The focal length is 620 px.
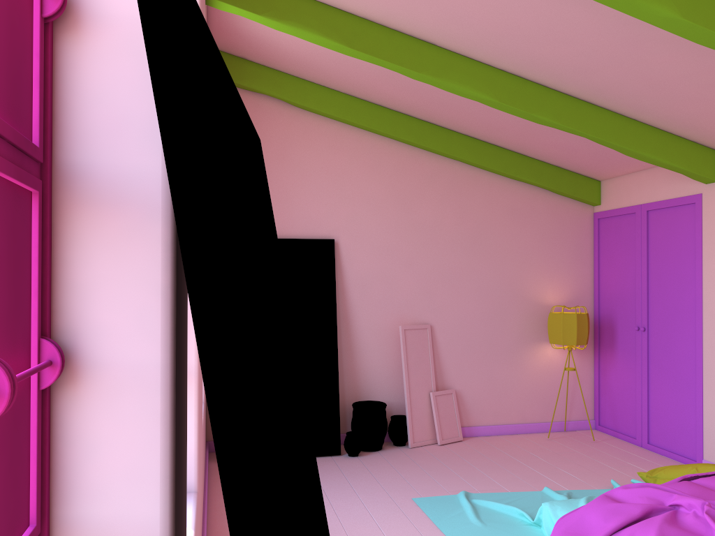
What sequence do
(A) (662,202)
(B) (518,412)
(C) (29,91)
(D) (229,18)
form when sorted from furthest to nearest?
(B) (518,412)
(A) (662,202)
(D) (229,18)
(C) (29,91)

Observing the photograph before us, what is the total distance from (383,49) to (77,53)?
412 centimetres

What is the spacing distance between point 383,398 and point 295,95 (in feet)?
11.0

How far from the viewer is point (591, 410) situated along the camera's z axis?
7.35 m

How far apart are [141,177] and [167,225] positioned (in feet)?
0.30

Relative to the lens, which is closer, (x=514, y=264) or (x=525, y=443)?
(x=525, y=443)

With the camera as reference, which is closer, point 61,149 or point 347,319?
point 61,149

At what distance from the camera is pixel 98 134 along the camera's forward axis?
1057 millimetres

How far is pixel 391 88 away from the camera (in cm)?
610

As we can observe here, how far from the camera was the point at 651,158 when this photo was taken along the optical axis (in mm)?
5443

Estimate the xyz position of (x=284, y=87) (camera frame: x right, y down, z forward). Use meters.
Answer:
(-0.76, -1.95, 6.42)

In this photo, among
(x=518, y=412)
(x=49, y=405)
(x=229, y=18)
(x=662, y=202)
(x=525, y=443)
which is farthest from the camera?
(x=518, y=412)

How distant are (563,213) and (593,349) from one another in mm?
1656

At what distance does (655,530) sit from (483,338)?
3.75 metres

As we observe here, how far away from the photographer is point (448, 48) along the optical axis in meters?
4.97

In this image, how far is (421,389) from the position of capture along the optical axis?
668 centimetres

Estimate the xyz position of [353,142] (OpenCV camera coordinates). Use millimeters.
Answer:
(-42, -1446, 6721)

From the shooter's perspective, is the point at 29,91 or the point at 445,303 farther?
the point at 445,303

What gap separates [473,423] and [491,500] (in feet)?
6.80

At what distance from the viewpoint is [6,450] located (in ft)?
2.84

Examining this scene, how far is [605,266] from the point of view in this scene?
23.6 feet

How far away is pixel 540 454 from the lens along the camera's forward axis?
20.5 feet

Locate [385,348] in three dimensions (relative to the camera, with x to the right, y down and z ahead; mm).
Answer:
(310, 805, 6781)
